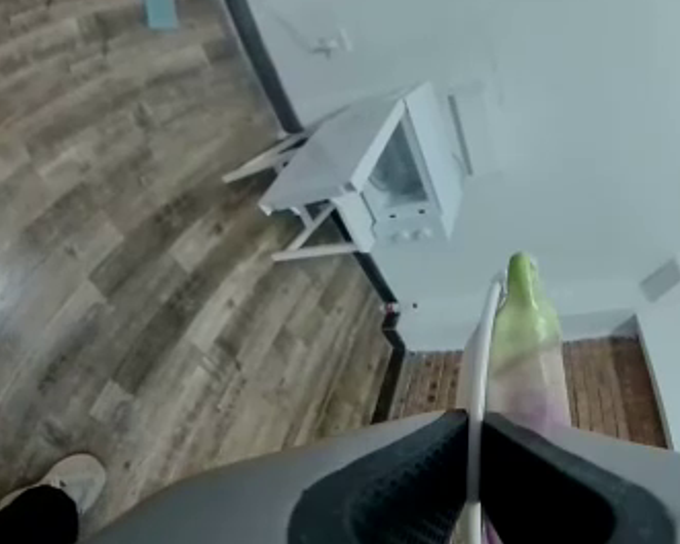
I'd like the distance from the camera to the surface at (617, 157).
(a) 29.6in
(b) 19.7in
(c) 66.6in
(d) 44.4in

a

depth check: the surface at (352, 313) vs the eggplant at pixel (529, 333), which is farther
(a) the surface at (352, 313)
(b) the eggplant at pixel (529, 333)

a

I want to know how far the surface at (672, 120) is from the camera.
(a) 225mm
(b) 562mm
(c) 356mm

b

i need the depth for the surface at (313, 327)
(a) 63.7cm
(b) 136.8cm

b

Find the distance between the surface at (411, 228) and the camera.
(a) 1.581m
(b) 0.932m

b

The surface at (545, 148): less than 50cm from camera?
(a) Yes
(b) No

b

